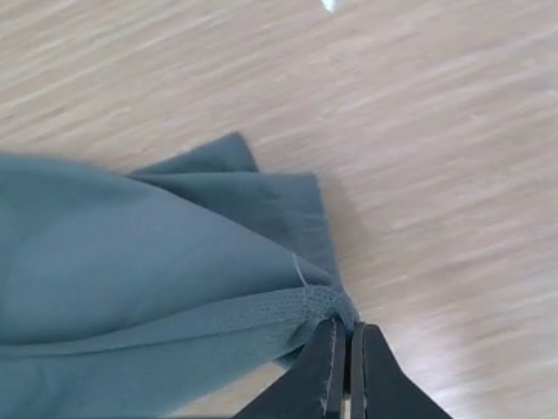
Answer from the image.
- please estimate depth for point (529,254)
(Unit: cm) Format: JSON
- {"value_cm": 35.4}
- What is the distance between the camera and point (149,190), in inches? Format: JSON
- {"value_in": 17.5}
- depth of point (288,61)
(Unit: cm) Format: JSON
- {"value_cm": 43.8}
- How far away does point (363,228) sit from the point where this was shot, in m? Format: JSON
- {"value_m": 0.395}
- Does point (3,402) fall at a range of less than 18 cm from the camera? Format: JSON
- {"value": false}
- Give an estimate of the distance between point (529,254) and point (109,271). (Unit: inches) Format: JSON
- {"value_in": 11.4}
